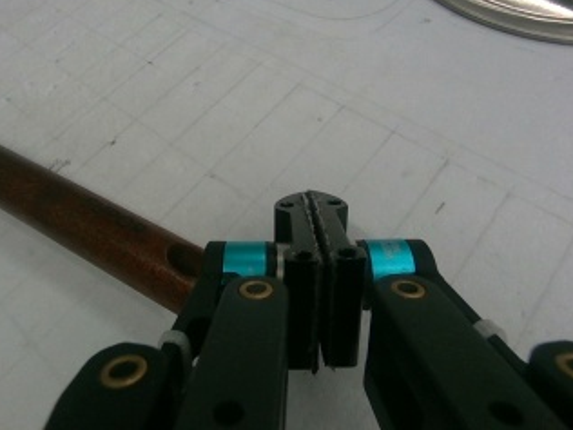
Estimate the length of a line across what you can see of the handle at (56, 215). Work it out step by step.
True span ≈ 1.6 cm
Opposite edges: (47, 234), (72, 184)
Span in the image = √((72 - 47)² + (234 - 184)²) = 56 px
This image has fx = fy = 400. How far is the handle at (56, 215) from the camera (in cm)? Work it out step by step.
Distance = focal length · true span / span in the image = 400 · 1.6 / 56 = 11.4 cm
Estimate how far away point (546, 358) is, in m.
0.053
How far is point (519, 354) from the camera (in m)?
0.094
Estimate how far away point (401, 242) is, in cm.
8.1
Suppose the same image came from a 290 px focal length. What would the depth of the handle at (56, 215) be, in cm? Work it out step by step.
Distance = focal length · true span / span in the image = 290 · 1.6 / 56 = 8.3 cm
